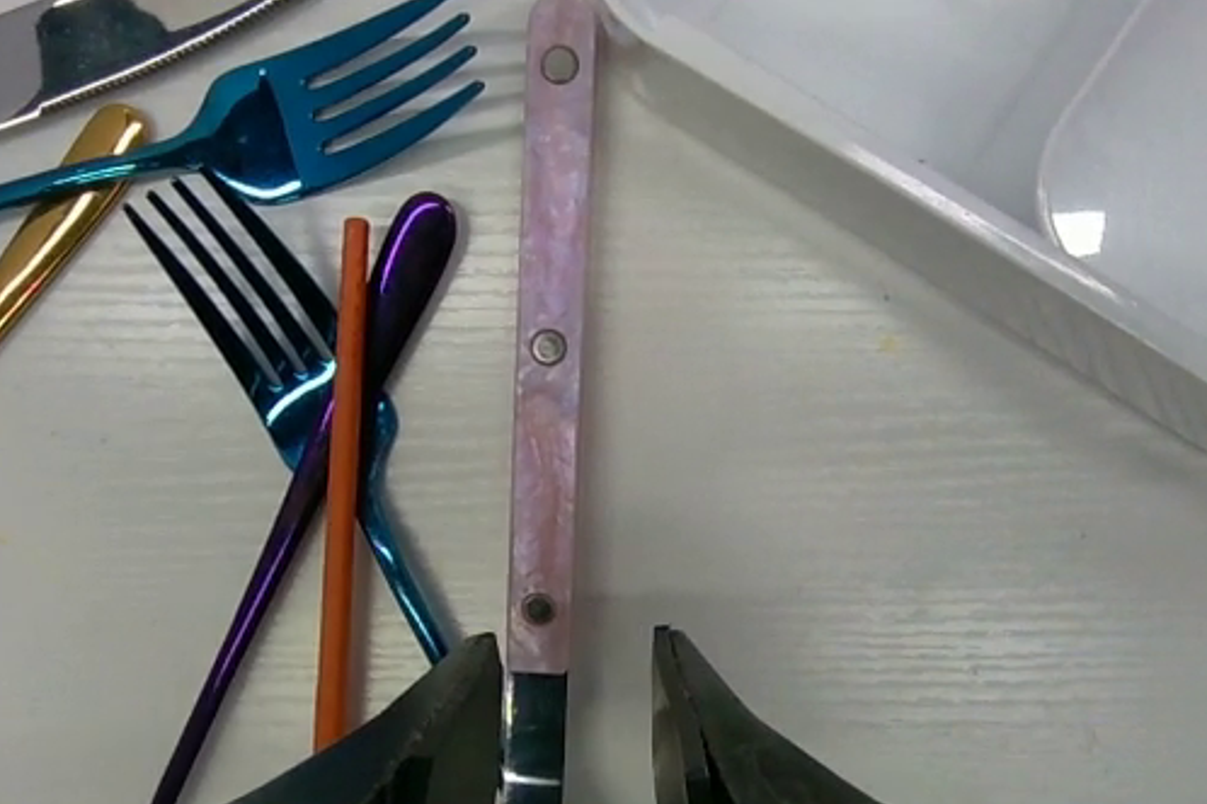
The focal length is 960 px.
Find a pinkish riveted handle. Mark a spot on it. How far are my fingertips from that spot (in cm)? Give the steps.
Where the fingertips would meet: at (574, 656), depth ≈ 14.9 cm
Pinkish riveted handle: at (563, 23), depth ≈ 15.7 cm
Forward = object depth − fingertip depth = 15.7 − 14.9 = 0.8 cm
Right of the fingertips ≈ -0.2 cm
Down from the fingertips ≈ -10.4 cm
Distance = √(forward² + right² + down²) = √(0.8² + (-0.2)² + (-10.4)²) = 10.4 cm
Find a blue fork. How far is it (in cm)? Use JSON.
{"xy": [267, 127], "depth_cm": 16.8}
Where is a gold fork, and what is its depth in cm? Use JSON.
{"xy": [56, 228], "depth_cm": 17.4}
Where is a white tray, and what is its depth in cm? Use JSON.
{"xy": [1106, 139], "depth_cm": 15.7}
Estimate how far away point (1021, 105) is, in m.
0.158
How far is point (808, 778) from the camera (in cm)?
9.0
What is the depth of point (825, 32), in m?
0.159
